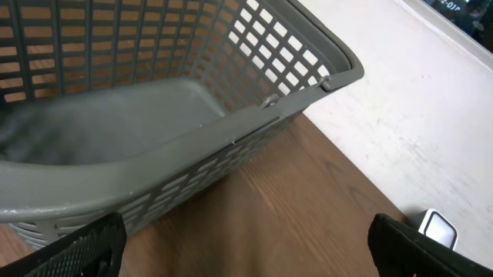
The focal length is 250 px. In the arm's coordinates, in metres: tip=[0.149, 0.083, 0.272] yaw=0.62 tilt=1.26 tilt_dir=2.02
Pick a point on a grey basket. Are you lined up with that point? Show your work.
Grey basket: pixel (256, 49)
Where the gripper would land, going straight down: below the image
Offset right in the image ~ 0.067 m
Offset up in the image ~ 0.370 m
Image right, in the arm's axes = (cos(yaw), sin(yaw)) = (cos(0.62), sin(0.62)) = (0.814, 0.581)
Image up, in the arm's axes = (-sin(yaw), cos(yaw)) = (-0.581, 0.814)
Move = offset right * image right + offset up * image up = 0.067 * (0.814, 0.581) + 0.370 * (-0.581, 0.814) = (-0.160, 0.340) m
Goal = tip + move = (0.149, 0.083) + (-0.160, 0.340) = (-0.011, 0.423) m
Distance to move = sqrt((-0.160)**2 + 0.340**2) = 0.376 m
Lined up (within 0.02 m)? 0.376 >= 0.02, so no
